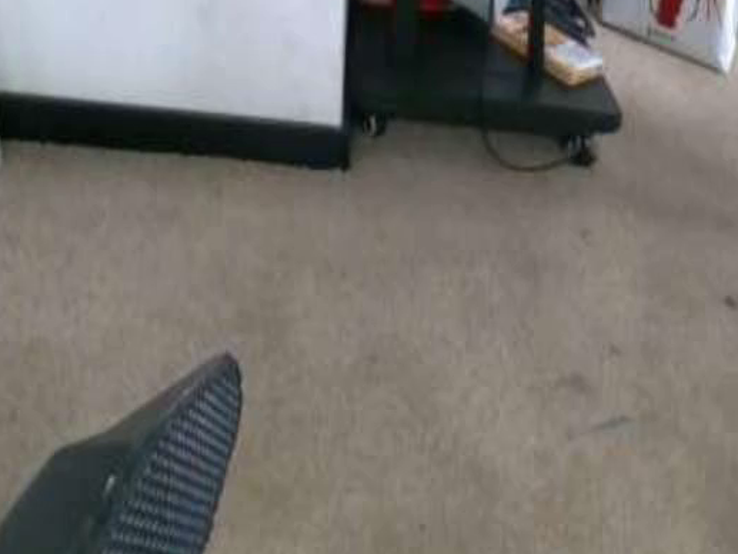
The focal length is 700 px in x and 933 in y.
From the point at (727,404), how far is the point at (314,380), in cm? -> 45.4 centimeters.
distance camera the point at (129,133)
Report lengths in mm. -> 953 millimeters.
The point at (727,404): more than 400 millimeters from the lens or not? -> Yes.
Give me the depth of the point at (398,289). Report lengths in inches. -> 32.2 inches.
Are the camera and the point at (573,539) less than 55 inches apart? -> Yes.
